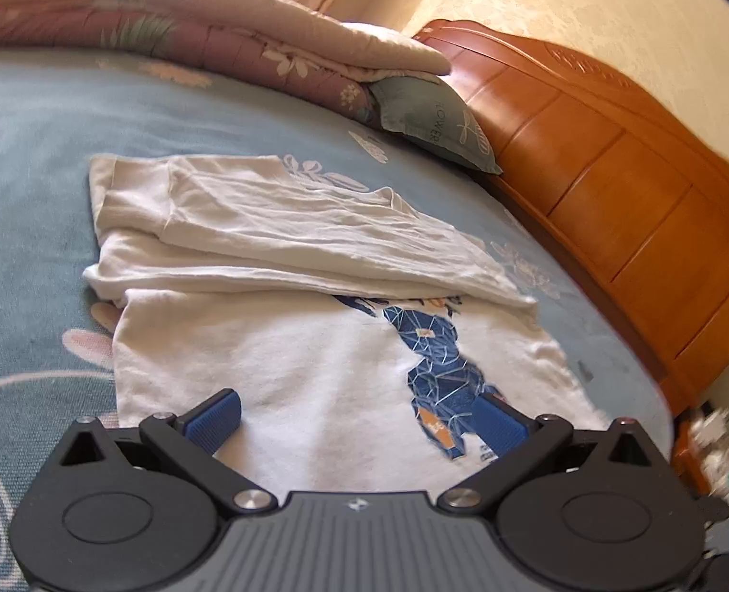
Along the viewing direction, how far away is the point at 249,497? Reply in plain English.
The camera is separated from the point at 249,497 by 0.059 m.
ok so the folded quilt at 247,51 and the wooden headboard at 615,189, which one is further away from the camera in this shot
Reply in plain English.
Of the folded quilt at 247,51 and the wooden headboard at 615,189, the more distant from the viewpoint is the wooden headboard.
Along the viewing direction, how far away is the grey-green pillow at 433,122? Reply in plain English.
The grey-green pillow at 433,122 is at a depth of 0.817 m.
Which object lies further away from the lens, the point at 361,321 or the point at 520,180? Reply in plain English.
Of the point at 361,321 and the point at 520,180, the more remote from the camera is the point at 520,180.
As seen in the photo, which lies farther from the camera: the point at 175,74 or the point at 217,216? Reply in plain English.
Of the point at 175,74 and the point at 217,216, the more remote from the camera is the point at 175,74.
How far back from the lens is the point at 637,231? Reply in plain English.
The point at 637,231 is at a depth of 0.694 m.
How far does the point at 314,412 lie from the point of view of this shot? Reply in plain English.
Seen from the camera, the point at 314,412 lies at a depth of 0.159 m.
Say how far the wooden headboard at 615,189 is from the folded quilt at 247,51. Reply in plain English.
Measured point to point, the wooden headboard at 615,189 and the folded quilt at 247,51 are 0.961 m apart.
